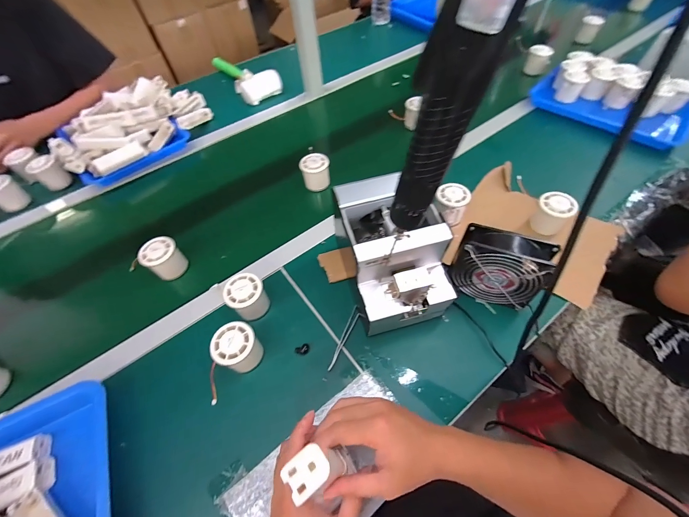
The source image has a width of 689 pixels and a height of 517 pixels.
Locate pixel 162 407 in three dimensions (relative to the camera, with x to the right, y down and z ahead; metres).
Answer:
(-0.253, 0.208, 0.409)

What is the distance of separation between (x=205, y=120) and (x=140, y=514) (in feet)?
2.668

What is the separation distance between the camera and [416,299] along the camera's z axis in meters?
0.396

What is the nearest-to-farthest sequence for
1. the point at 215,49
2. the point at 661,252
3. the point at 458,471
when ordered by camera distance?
the point at 458,471, the point at 661,252, the point at 215,49

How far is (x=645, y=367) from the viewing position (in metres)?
0.556

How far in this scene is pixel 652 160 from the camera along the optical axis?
2.272ft

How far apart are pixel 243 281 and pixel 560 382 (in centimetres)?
94.3

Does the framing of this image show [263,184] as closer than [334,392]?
No

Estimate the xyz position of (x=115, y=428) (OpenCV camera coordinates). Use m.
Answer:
(-0.295, 0.219, 0.378)

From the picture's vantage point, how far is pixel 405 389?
40.6 cm

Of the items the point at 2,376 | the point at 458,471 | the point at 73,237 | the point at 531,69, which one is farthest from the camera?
the point at 531,69

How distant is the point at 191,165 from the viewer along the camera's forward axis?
79.9 cm

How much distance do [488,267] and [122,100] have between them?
0.918 m

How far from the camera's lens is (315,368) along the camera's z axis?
0.430 metres

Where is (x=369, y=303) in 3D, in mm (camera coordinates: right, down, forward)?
(34, 61, 398)

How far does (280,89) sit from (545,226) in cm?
78.9

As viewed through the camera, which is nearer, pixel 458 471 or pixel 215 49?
pixel 458 471

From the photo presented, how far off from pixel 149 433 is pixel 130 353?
5.52 inches

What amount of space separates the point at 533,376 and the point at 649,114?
800 mm

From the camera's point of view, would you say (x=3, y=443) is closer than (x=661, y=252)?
Yes

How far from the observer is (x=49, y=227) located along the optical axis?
717 mm

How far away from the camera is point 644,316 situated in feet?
1.937

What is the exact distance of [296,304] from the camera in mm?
490
